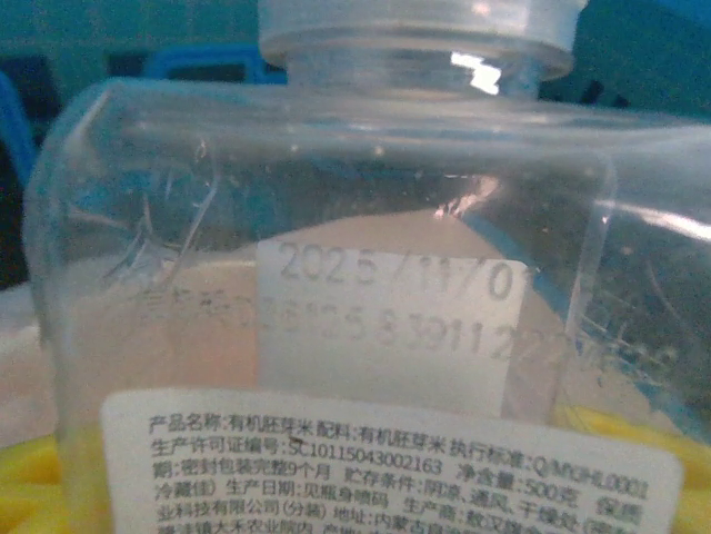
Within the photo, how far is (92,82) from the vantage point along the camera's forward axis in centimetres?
36.8

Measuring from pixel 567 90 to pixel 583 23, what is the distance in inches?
3.49

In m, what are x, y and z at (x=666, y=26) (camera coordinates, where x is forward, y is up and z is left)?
(0.537, 0.300, -0.389)

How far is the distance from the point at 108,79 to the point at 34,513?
410 mm

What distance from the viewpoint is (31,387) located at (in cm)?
19.1

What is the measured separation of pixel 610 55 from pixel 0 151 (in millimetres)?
719

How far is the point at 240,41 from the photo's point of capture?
41.9 cm

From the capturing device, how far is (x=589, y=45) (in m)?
0.607

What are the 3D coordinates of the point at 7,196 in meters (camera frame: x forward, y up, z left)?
(0.392, 0.064, 0.319)

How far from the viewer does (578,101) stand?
2.105 ft

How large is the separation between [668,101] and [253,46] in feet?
1.720

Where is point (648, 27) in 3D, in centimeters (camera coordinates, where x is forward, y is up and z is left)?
(55.0, 30.7, -37.6)

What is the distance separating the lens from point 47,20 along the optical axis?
0.322 m

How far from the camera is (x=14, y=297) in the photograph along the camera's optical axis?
0.594 ft

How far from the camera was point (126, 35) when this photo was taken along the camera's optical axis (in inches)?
14.11

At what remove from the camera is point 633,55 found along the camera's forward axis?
1.872 ft
